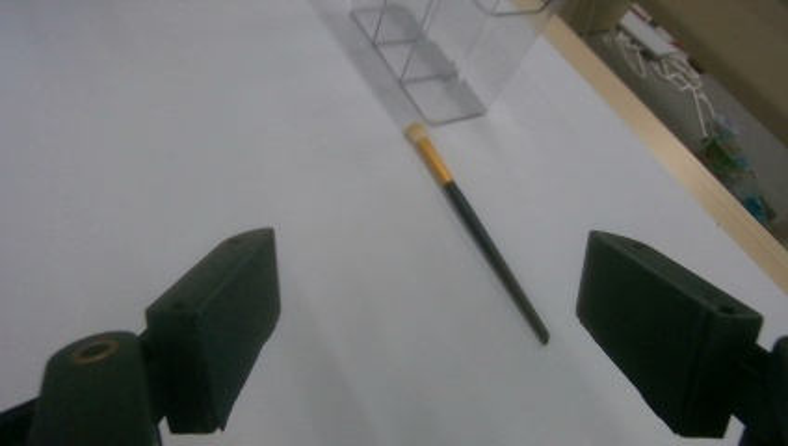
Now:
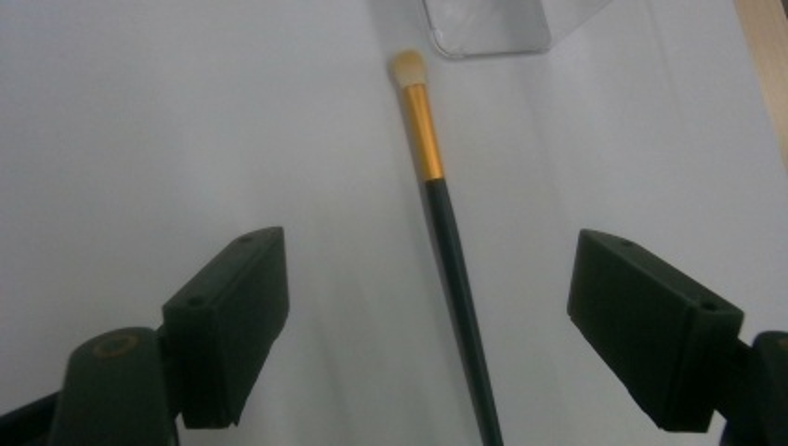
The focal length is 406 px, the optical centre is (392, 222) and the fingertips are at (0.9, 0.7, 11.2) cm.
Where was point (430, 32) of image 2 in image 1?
[420, 115]
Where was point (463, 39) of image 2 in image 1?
[438, 113]
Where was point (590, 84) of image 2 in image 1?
[515, 127]
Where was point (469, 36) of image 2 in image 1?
[440, 110]
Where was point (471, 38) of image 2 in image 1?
[441, 111]
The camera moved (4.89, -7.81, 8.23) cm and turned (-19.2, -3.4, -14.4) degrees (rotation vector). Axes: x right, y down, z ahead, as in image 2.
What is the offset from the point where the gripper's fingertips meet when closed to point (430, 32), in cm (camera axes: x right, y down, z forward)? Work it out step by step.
Same point in image 1: (420, 115)
Lens distortion: small
Without the rotation = (420, 115) rotated by (19.2, 3.4, 14.4) degrees = (500, -35)
Shift in x = 500 − 430 = 70 px
Pixels from centre = 500 − 392 = 108 px
Depth = (focal length × move right − pixels from centre × move ahead) ÷ shift = (406 × 4.89 − 108 × 8.23) ÷ 70 = (1985.34 − 888.84) ÷ 70 = 1096.5 ÷ 70 = 15.7 cm
Right of the camera = (x − centre x) × depth ÷ focal length = (430 − 392) × 15.7 ÷ 406 = 1.5 cm
Down from the camera = (y − centre y) × depth ÷ focal length = (32 − 222) × 15.7 ÷ 406 = -7.3 cm
Offset = (right, down, depth) − fingertips = (1.5, -7.3, 15.7) − (0.9, 0.7, 11.2) = (0.6, -8.0, 4.5) cm
Between the fingers? no
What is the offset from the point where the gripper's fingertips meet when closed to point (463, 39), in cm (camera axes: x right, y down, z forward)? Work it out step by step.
Same point in image 1: (438, 113)
Lens distortion: small
Without the rotation = (438, 113) rotated by (19.2, 3.4, 14.4) degrees = (521, -33)
Shift in y = -33 − 39 = -72 px
Pixels from centre = -33 − 222 = -255 px
Depth = (focal length × move down − pixels from centre × move ahead) ÷ shift = (406 × (-7.81) − (-255) × 8.23) ÷ (-72) = (-3170.86 − (-2098.65)) ÷ (-72) = -1072.21 ÷ (-72) = 14.9 cm
Right of the camera = (x − centre x) × depth ÷ focal length = (463 − 392) × 14.9 ÷ 406 = 2.6 cm
Down from the camera = (y − centre y) × depth ÷ focal length = (39 − 222) × 14.9 ÷ 406 = -6.7 cm
Offset = (right, down, depth) − fingertips = (2.6, -6.7, 14.9) − (0.9, 0.7, 11.2) = (1.7, -7.4, 3.7) cm
Between the fingers? no
